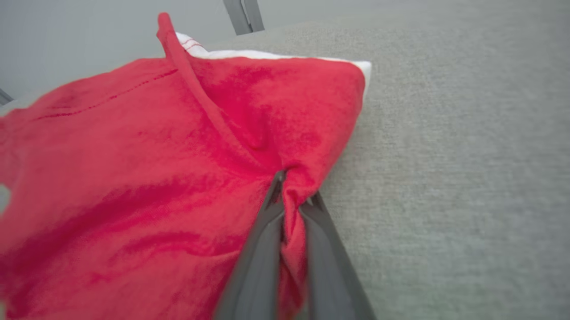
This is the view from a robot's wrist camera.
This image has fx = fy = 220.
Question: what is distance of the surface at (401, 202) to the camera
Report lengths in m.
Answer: The surface at (401, 202) sits about 0.095 meters away.

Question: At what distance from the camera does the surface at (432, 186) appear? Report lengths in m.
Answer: Roughly 0.097 meters.

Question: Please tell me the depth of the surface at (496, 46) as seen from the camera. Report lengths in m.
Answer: 0.148 meters or so.

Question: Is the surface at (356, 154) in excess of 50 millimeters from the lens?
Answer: yep

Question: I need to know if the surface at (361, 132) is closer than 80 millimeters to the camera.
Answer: nope

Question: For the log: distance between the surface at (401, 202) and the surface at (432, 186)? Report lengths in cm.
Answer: Roughly 1.6 centimeters in a straight line.

